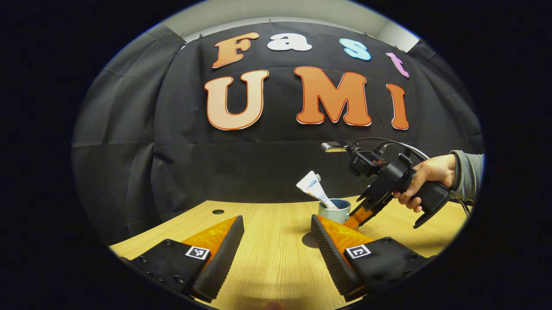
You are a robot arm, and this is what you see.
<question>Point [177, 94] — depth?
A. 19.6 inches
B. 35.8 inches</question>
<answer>A</answer>
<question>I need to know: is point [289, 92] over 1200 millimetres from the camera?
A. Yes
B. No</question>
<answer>B</answer>
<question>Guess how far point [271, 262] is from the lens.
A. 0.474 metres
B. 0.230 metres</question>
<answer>B</answer>
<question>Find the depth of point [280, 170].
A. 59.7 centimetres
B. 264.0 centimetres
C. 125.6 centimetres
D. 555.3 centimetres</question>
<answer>A</answer>
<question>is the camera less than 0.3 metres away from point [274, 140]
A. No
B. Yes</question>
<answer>A</answer>
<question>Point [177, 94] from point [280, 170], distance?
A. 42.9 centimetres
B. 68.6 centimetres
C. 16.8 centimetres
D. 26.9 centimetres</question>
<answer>B</answer>
